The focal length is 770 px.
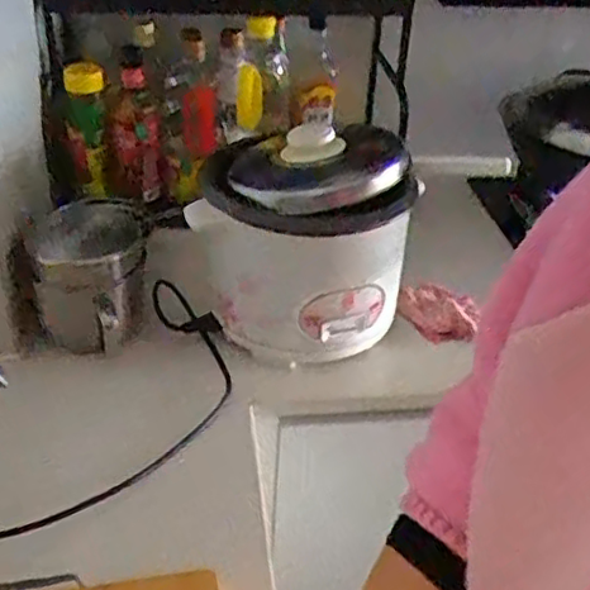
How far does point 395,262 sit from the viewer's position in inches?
33.19

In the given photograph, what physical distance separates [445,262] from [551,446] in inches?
30.87

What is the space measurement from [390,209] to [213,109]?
40.6 cm

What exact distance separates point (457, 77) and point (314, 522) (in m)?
0.72

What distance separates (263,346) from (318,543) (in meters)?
0.23

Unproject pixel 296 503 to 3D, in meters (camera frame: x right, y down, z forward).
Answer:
(0.002, 0.232, 0.870)

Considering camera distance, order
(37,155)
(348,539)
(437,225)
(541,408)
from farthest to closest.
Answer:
(37,155) → (437,225) → (348,539) → (541,408)

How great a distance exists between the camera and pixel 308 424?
0.87 m

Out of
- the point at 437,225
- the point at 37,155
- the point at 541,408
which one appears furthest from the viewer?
the point at 37,155

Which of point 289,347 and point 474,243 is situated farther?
point 474,243

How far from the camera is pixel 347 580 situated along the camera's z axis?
85.9cm

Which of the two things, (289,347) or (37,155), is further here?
(37,155)

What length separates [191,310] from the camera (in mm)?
872

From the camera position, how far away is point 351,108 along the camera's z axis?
4.090 ft

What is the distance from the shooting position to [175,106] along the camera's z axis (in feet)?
3.53

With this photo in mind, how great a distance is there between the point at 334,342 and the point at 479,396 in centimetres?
44.2

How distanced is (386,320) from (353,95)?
1.606ft

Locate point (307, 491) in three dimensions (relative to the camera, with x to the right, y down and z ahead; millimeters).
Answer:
(13, 220, 873)

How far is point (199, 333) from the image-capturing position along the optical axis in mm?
896

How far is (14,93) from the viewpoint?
107.8 centimetres

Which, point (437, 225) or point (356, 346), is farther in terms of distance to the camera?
point (437, 225)

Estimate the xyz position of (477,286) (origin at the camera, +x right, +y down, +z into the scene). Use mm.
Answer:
(257, -12, 1087)

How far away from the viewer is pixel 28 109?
1130mm
